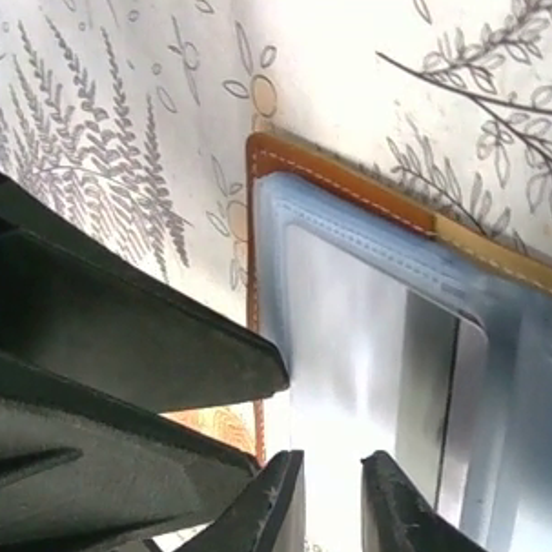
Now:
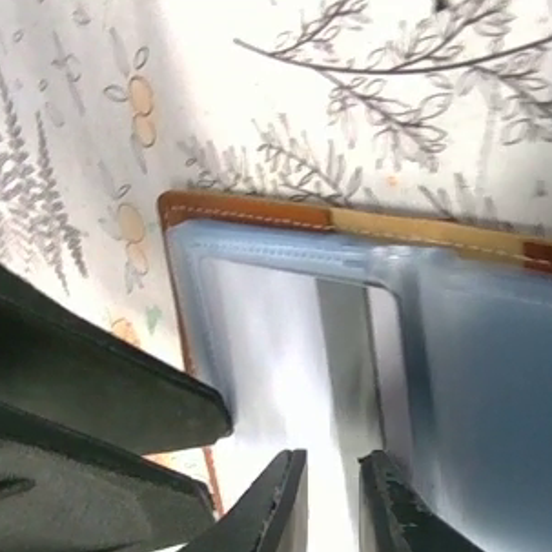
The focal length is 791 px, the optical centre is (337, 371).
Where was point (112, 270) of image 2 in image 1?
[216, 264]
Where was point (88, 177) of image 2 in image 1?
[198, 169]
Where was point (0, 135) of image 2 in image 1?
[107, 112]
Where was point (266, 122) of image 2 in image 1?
[405, 144]
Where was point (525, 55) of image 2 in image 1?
out of view
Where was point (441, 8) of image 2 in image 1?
out of view
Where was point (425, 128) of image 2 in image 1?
out of view
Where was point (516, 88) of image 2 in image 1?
out of view
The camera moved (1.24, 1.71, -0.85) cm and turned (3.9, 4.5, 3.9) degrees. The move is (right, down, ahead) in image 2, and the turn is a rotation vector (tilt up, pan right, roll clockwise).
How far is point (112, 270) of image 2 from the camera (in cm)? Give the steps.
In image 1: (216, 264)
Lens distortion: small
Without the rotation = (216, 264) rotated by (-3.9, -4.5, -3.9) degrees = (147, 328)
Shift in y = 328 - 270 = 58 px
Pixels from centre = 328 - 371 = -43 px
Depth = (focal length · move down - pixels from centre · move ahead) / shift = (791 · 1.71 - (-43) · (-0.85)) / 58 = (1352.61 - 36.55) / 58 = 1316.06 / 58 = 22.7 cm
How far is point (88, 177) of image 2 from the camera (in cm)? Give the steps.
In image 1: (198, 169)
Lens distortion: small
Without the rotation = (198, 169) rotated by (-3.9, -4.5, -3.9) degrees = (124, 234)
Shift in y = 234 - 177 = 57 px
Pixels from centre = 234 - 371 = -137 px
Depth = (focal length · move down - pixels from centre · move ahead) / shift = (791 · 1.71 - (-137) · (-0.85)) / 57 = (1352.61 - 116.45) / 57 = 1236.16 / 57 = 21.7 cm
